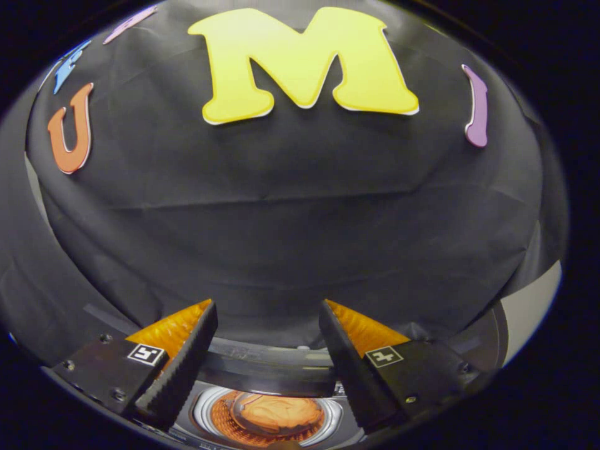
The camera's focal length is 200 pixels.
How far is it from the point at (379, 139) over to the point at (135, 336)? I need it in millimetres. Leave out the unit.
405
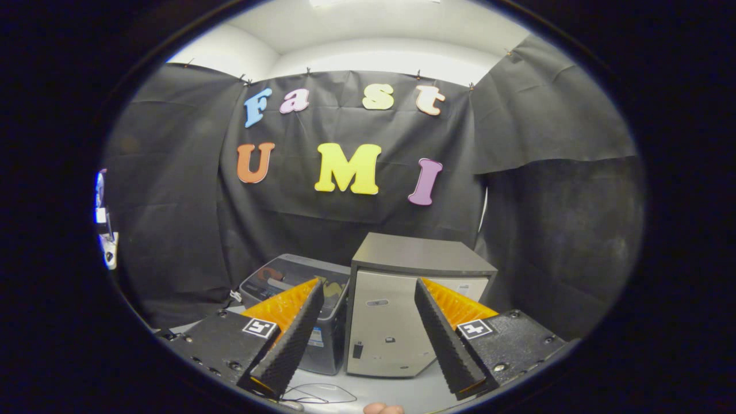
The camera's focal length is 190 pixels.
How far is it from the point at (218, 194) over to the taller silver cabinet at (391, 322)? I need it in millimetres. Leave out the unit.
1429
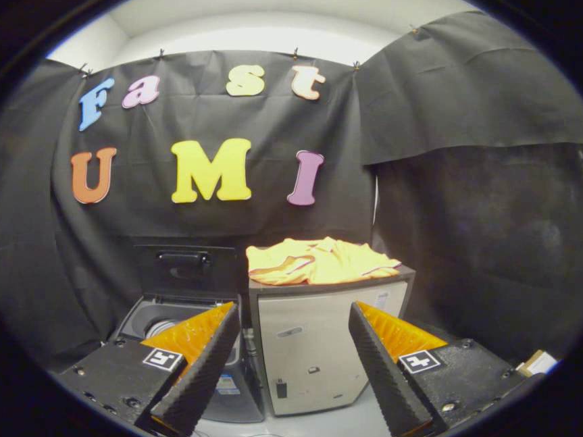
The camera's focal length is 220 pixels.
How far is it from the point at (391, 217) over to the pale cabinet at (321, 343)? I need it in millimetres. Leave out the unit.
685
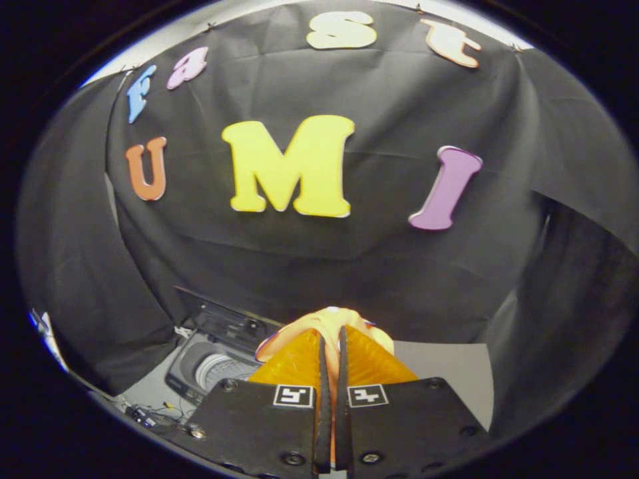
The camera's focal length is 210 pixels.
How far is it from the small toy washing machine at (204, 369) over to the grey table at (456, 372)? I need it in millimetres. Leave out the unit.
688
